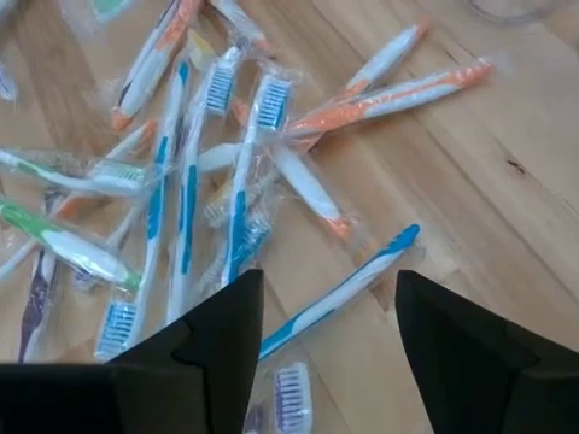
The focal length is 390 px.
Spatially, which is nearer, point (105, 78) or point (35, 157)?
point (35, 157)

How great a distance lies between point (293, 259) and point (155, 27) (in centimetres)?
21.6

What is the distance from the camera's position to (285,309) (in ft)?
0.68

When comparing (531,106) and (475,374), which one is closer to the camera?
(475,374)

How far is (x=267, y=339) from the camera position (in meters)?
0.19

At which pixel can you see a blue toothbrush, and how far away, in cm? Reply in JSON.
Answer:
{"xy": [337, 293], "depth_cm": 19.1}

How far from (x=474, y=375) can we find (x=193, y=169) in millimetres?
185

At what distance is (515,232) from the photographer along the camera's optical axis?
0.647 feet

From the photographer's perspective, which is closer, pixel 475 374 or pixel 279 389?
pixel 475 374

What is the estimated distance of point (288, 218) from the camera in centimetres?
22.3

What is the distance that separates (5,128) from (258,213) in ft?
0.73

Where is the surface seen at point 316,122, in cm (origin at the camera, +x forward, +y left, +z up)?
(22.7, -1.6, 5.5)

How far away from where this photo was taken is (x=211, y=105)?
0.24 m

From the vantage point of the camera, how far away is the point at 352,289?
0.629ft

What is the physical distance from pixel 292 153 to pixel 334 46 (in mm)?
88

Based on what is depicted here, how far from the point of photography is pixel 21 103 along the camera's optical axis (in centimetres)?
30.2

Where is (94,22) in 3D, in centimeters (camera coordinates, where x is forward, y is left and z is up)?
(31.7, 15.7, 15.7)

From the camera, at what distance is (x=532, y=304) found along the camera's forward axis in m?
0.18
